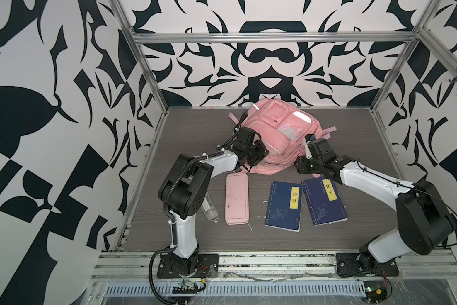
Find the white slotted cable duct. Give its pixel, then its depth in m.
(141, 290), 0.712 m
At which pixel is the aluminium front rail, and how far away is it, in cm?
(109, 265), 76.4 cm
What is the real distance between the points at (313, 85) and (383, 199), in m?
0.782
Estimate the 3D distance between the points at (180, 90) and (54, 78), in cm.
61.2
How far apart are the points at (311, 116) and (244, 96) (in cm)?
38.3
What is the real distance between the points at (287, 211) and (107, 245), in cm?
68.2
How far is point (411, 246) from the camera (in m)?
0.478
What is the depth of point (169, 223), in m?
0.541
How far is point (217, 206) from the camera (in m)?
0.879
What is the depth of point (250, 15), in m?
0.903
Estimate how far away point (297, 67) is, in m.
1.097
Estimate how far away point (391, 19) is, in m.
0.916
